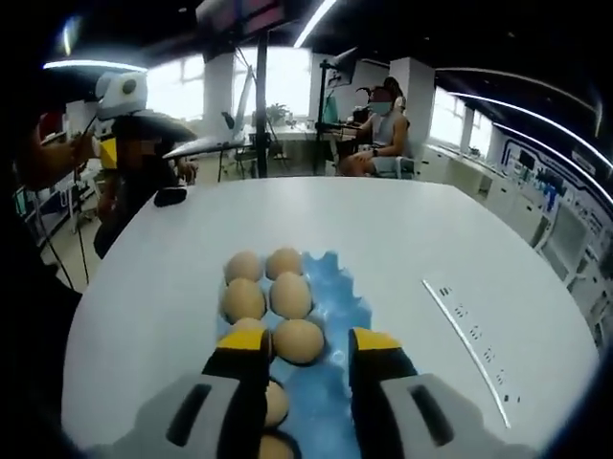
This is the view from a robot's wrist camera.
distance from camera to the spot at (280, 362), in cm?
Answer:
13.4 cm
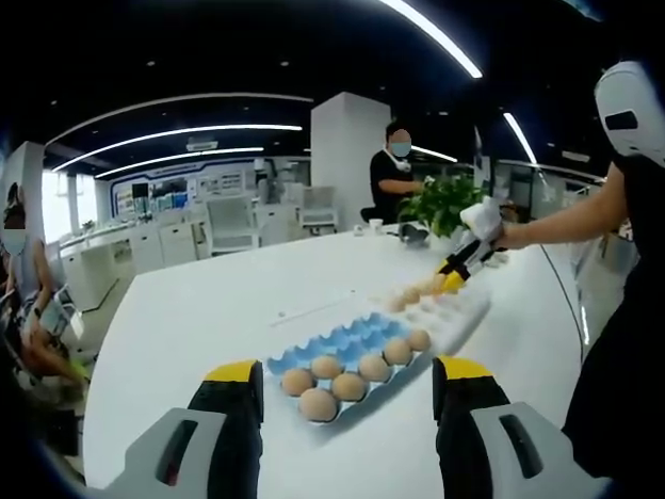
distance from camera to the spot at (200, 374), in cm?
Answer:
29.6 cm
